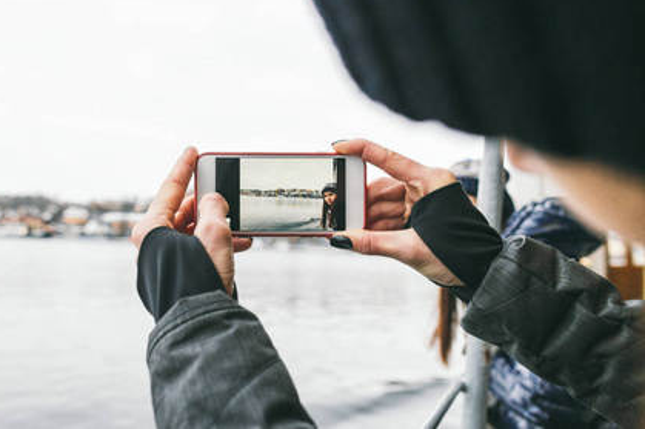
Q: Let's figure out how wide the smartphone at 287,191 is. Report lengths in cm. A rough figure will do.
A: 7 cm
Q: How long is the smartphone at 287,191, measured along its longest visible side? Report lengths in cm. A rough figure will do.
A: 14 cm
